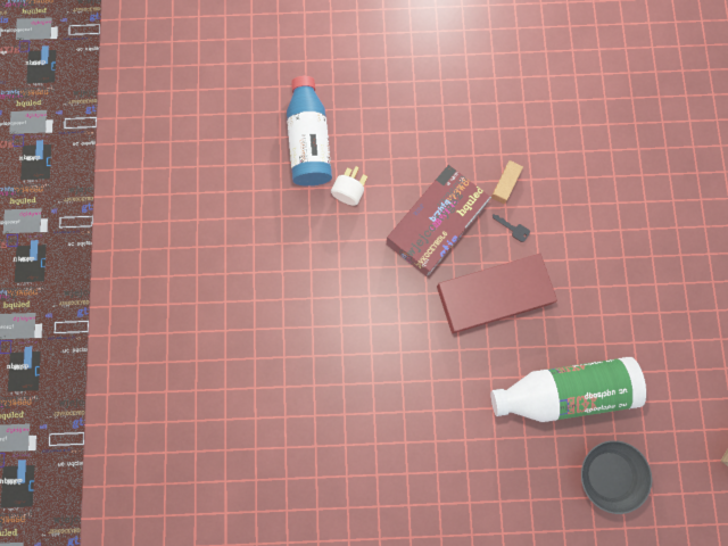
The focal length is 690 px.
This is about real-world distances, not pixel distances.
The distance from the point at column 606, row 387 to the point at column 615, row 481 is 12.2 cm.
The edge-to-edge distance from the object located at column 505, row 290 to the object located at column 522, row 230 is 2.4 cm.
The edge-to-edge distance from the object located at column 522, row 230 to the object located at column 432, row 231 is 1.4 cm.
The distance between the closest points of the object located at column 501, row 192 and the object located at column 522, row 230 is 1.7 cm.
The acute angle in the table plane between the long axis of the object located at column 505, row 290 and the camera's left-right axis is 16°.
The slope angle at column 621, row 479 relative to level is 0°.
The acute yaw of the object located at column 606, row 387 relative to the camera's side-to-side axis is 9°.
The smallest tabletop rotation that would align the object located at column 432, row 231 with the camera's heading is 41°.
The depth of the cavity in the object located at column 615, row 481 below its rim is 2.0 cm.
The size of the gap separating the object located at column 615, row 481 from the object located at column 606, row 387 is 3.3 cm.
